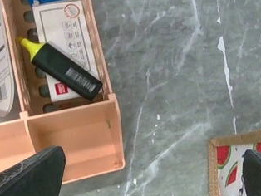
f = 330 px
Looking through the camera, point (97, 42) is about 0.328 m away.
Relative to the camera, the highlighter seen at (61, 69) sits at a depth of 0.343 m.
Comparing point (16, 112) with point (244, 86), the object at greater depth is point (244, 86).
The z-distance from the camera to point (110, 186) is 0.372 m.
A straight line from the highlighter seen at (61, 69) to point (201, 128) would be 0.184 m long.
